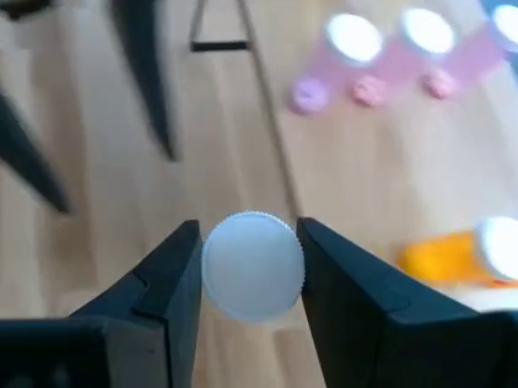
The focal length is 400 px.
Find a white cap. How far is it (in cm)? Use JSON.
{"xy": [253, 257], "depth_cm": 9.6}
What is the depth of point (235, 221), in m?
0.098
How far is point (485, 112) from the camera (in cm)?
27.1
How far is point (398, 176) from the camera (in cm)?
23.9
